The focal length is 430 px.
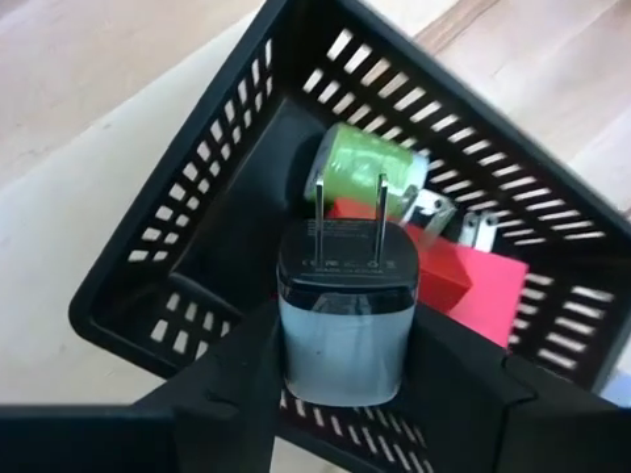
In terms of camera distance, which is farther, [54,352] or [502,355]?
[54,352]

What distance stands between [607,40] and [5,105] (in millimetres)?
256

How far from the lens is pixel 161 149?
154mm

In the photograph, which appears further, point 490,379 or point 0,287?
point 0,287

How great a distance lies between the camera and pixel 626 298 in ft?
0.47

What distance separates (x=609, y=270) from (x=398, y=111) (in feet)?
0.30

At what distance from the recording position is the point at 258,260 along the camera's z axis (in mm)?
164

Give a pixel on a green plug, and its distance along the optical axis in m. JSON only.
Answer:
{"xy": [371, 164], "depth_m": 0.141}

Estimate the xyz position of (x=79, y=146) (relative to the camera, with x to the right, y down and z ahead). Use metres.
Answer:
(-0.083, -0.032, 0.148)

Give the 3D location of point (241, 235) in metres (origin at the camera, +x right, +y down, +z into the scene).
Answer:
(-0.028, 0.000, 0.162)

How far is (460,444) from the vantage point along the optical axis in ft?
0.24

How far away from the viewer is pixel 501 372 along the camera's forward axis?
6.8 cm

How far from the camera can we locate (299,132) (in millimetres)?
165

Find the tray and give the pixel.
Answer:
(210, 197)

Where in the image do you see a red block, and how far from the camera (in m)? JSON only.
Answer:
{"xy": [472, 279], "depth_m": 0.148}

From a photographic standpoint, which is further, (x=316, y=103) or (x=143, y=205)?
(x=316, y=103)

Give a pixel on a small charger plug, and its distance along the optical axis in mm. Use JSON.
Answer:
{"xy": [349, 322], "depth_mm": 85}

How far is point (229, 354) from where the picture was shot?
0.239ft

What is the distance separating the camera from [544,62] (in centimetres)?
19.5

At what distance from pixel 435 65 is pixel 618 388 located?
0.616 ft
